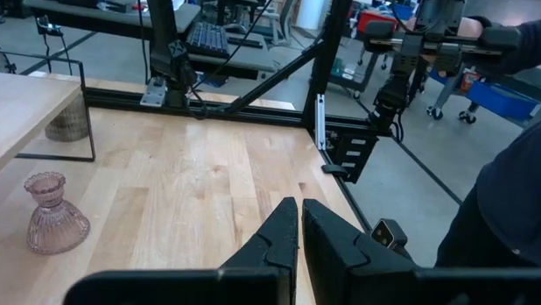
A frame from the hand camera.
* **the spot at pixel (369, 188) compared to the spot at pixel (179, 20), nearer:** the spot at pixel (179, 20)
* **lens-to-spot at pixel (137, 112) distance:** 27 in
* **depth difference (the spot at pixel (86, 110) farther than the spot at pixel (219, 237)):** 5 in
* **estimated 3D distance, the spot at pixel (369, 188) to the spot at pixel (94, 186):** 82 in
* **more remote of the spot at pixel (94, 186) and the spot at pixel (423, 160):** the spot at pixel (423, 160)
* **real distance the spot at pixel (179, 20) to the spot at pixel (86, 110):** 26 in
